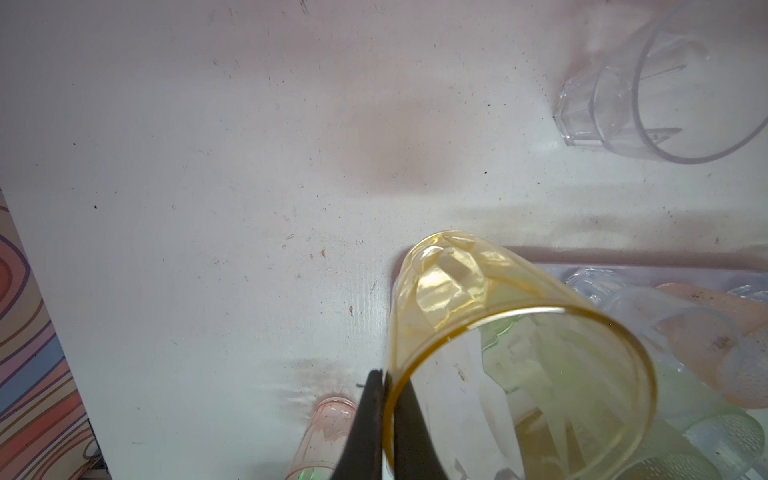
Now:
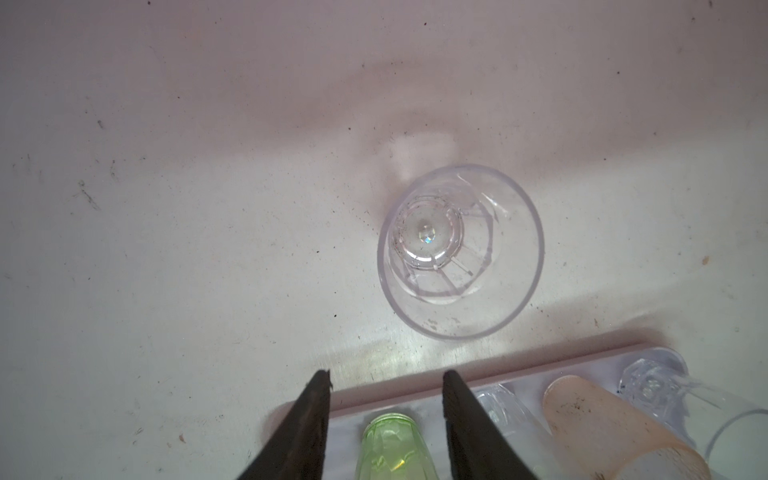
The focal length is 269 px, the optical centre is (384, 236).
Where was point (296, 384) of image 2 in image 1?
[433, 228]
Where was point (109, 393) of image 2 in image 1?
[273, 195]
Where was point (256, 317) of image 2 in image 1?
[416, 156]
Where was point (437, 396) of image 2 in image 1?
[553, 266]
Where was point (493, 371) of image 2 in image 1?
[610, 260]
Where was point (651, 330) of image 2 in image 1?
[764, 261]
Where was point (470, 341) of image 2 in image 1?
[596, 229]
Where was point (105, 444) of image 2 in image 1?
[259, 241]
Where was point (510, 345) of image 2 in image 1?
[631, 241]
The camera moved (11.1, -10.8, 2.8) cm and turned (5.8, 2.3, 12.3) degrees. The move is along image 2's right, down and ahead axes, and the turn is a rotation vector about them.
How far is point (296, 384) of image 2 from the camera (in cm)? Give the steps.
Same point in image 1: (433, 228)
Lens distortion: small, but non-square pixels can throw off triangulation
Estimated depth ~ 22.9 cm
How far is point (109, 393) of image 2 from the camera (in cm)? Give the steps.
Same point in image 1: (273, 195)
Lens distortion: small, but non-square pixels can throw off triangulation
Estimated depth ~ 22.0 cm
